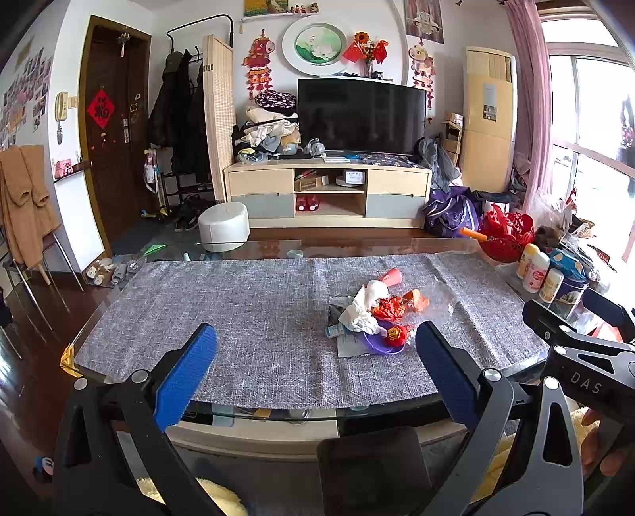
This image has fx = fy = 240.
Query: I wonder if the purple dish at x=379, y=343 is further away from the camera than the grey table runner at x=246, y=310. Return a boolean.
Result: False
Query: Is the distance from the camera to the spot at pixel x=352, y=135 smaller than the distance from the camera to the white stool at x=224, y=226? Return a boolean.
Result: False
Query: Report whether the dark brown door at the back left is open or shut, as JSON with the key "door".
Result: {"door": "shut"}
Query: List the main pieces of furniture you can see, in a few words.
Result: glass table, TV cabinet, round white stool, chair
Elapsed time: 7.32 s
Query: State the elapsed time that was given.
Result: The elapsed time is 7.32 s.
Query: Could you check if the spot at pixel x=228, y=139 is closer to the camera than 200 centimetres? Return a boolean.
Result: True
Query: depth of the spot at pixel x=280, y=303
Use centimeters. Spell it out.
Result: Forty-eight centimetres.
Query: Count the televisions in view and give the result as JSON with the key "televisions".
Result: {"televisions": 1}
